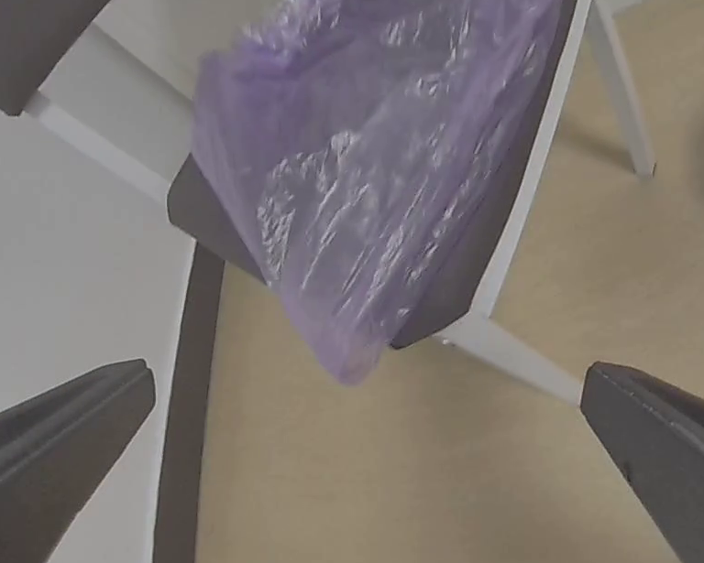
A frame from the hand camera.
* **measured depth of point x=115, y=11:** 26.6 inches.
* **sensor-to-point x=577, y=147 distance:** 27.0 inches.
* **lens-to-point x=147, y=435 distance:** 34.1 inches.
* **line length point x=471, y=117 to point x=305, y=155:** 3.6 inches.
